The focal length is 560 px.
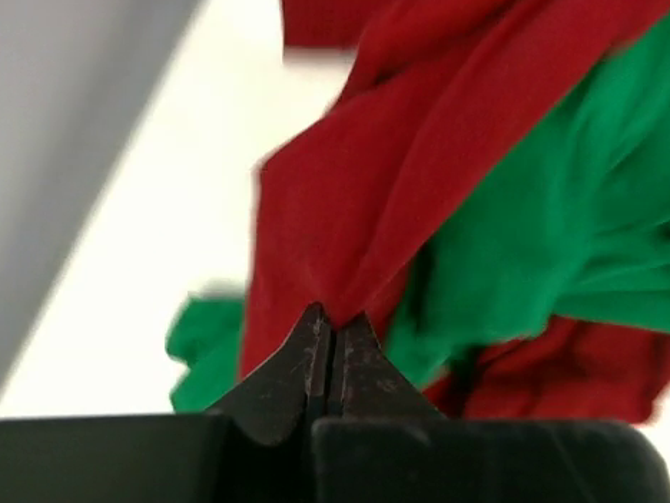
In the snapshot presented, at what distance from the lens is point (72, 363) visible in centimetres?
34.2

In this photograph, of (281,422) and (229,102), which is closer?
(281,422)

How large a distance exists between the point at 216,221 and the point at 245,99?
67 mm

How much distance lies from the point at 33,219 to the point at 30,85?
0.085 meters

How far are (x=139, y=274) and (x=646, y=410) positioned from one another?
27.0 centimetres

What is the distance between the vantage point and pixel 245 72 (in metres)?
0.299

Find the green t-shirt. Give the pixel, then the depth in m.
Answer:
[632, 218], 0.206 m

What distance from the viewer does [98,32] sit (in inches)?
11.12

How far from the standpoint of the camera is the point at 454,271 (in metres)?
0.189

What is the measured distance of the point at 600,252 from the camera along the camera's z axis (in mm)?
213

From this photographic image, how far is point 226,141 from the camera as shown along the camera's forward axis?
0.306 m

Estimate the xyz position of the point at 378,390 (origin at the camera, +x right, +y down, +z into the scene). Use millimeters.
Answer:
(7, 22, 88)

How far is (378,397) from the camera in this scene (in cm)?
8.5

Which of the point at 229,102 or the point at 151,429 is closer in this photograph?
the point at 151,429

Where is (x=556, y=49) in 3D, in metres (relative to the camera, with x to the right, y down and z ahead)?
(0.071, -0.065, 0.175)

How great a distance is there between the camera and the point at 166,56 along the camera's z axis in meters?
0.312

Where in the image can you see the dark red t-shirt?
[388, 116]

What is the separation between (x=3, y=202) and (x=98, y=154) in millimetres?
55

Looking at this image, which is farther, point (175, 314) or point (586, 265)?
point (175, 314)
